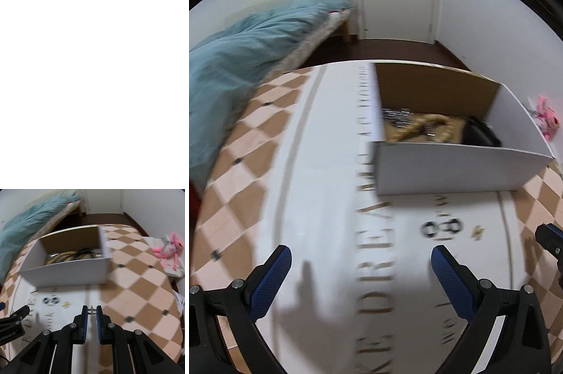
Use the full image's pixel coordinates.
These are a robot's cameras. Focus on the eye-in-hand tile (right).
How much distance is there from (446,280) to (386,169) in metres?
0.079

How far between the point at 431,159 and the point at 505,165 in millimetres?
71

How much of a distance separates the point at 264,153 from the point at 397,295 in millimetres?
202

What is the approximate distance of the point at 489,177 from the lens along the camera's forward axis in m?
0.133

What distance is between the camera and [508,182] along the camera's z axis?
0.468ft

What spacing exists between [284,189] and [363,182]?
77 mm

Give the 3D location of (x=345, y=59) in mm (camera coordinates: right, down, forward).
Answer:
(-234, -1119, 1226)

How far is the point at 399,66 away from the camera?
0.153m

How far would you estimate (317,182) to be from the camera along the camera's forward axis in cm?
16.0

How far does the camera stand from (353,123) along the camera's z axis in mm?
198

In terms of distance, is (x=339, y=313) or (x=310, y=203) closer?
(x=339, y=313)

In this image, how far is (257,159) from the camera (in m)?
0.172

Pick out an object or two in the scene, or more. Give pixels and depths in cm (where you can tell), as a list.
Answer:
- box [451,170]: 12.0 cm
- teal blanket [201,100]

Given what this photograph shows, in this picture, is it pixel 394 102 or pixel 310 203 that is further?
pixel 394 102

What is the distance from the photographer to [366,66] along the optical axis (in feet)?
0.907

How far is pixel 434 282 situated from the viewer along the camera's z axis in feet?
0.398

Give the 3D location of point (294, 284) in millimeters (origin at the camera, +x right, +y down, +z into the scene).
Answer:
(-64, 79, 116)

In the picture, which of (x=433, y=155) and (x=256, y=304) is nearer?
(x=256, y=304)
